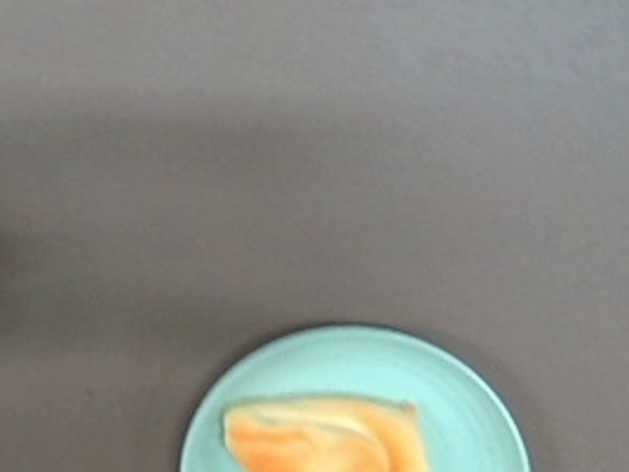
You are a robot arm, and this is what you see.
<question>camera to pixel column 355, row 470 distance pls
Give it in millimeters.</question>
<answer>483</answer>
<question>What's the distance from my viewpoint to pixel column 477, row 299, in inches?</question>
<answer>19.9</answer>
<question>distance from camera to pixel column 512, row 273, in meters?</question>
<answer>0.501</answer>
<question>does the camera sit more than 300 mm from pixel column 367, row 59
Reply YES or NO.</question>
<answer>YES.</answer>
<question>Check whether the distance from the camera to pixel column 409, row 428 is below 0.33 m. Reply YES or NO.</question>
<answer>NO.</answer>
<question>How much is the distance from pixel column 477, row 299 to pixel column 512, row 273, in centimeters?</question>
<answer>2.4</answer>
